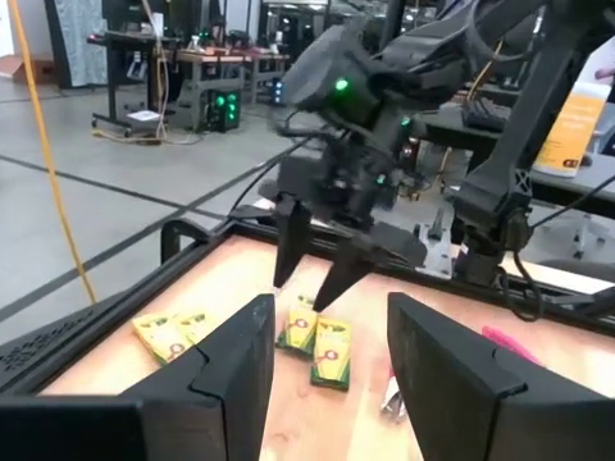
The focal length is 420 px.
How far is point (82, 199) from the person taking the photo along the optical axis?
2737 mm

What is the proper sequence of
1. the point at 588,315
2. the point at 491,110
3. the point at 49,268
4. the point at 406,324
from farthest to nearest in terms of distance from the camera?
1. the point at 49,268
2. the point at 491,110
3. the point at 588,315
4. the point at 406,324

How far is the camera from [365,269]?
1.278ft

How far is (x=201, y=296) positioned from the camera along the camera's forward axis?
490 mm

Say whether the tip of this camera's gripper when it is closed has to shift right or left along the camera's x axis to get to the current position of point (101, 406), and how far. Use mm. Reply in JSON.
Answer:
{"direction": "left", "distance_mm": 23}

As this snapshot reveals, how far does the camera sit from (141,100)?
15.551ft

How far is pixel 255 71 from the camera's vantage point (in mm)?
5589

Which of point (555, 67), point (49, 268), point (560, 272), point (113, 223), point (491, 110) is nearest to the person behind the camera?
point (555, 67)

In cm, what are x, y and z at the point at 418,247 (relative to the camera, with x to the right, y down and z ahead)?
(9.2, 1.5, 35.2)

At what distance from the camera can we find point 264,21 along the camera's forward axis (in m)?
5.314

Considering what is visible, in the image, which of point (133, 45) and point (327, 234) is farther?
point (133, 45)

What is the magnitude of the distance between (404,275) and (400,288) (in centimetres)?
2.8

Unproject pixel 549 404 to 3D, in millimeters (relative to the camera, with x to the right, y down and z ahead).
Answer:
(30, 22, 53)

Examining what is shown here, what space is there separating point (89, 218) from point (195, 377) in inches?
109.67

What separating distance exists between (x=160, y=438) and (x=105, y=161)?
385.6cm

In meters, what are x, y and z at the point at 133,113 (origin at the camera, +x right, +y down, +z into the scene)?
(-1.894, -1.276, 4.440)

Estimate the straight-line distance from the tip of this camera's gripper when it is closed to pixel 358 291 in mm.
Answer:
453

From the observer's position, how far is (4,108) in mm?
4416

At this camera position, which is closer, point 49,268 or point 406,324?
point 406,324

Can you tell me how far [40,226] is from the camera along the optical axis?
232.7 cm

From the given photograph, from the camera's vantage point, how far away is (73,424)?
35 millimetres

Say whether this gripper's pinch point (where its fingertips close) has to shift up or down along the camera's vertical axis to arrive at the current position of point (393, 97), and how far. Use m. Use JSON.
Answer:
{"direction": "up", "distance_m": 0.139}

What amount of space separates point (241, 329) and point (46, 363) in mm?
348

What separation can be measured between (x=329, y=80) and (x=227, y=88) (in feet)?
16.308

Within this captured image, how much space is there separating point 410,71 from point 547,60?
0.774 feet

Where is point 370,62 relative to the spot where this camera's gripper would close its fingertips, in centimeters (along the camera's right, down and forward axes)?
(4.8, -16.4, 24.7)

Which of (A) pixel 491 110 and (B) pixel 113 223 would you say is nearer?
(A) pixel 491 110
